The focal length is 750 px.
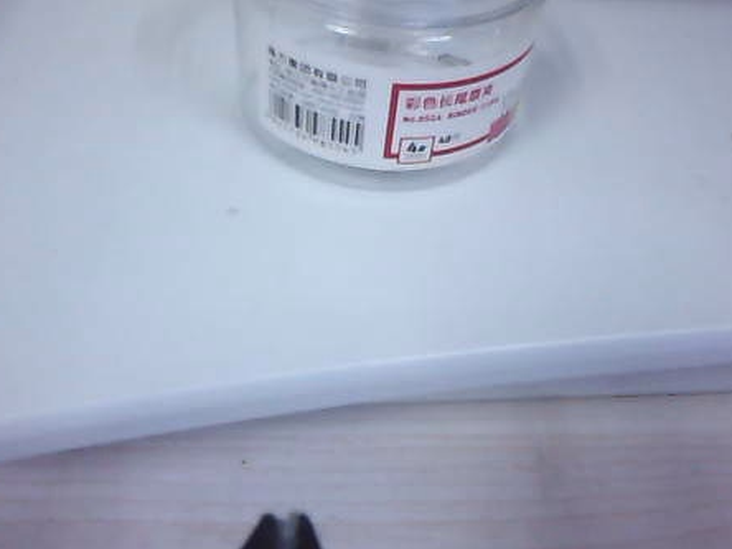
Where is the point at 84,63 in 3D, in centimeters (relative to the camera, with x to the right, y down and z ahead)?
(-10.4, -7.8, 27.4)

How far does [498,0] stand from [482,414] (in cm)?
13.0

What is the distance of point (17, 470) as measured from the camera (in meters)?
0.210

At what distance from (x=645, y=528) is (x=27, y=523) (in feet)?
0.577

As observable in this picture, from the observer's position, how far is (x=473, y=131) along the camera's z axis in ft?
0.762

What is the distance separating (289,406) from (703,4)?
0.272 metres

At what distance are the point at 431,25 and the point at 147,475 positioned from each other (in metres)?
0.147

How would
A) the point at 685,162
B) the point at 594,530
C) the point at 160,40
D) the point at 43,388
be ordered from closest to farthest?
the point at 43,388, the point at 594,530, the point at 685,162, the point at 160,40

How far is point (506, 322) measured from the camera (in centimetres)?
20.8

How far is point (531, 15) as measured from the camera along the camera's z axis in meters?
0.217

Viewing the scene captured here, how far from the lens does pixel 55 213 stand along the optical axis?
0.222m

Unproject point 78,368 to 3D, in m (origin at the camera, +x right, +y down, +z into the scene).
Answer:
(-0.071, 0.023, 0.188)

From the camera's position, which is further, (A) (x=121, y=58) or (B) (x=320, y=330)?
(A) (x=121, y=58)

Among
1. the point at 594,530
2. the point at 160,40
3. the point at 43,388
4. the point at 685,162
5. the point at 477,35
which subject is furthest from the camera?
the point at 160,40

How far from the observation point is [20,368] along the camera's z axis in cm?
18.6

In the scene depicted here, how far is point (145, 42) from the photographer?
0.287 metres

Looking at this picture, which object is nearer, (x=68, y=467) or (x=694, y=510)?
(x=68, y=467)

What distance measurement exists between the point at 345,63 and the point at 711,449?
17.1 cm

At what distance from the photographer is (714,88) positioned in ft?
0.955

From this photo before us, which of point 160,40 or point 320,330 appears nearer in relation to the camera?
point 320,330

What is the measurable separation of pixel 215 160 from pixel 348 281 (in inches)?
2.63

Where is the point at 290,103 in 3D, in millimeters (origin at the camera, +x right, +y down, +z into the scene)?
(-23, -52, 226)

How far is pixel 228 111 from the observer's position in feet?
0.857
